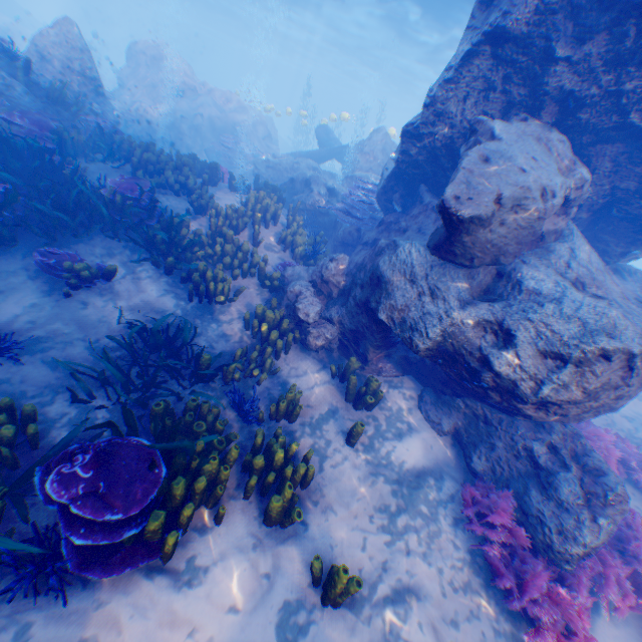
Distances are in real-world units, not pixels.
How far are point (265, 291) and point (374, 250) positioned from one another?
2.74 metres

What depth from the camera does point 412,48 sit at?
29.4 metres

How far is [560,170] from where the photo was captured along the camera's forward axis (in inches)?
219

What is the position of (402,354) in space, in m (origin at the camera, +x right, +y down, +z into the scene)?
(1.78, 0.73, 7.00)

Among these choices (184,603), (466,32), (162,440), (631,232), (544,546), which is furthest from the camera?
(631,232)

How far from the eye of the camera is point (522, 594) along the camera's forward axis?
13.5ft

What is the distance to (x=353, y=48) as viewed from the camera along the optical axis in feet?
120

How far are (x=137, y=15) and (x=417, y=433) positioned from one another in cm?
11158

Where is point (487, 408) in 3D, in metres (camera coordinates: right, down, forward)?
(3.02, 1.60, 5.84)

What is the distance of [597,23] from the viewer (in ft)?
16.3

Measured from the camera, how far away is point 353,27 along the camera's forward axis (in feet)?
97.2

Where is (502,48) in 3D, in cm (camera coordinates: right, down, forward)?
(318, -478, 564)

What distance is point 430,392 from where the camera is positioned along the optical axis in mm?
6742

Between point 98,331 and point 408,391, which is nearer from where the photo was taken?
point 98,331

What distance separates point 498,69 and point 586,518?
750cm

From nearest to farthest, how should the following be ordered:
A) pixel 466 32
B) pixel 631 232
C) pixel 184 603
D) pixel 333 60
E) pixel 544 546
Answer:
pixel 184 603, pixel 544 546, pixel 466 32, pixel 631 232, pixel 333 60

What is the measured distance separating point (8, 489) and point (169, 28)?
110 m

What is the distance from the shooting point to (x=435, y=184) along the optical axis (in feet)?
25.5

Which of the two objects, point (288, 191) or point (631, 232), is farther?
point (288, 191)

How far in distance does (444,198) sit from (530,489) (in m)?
4.63

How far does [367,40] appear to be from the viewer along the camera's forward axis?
105 ft

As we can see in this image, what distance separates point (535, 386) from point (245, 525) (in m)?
4.31
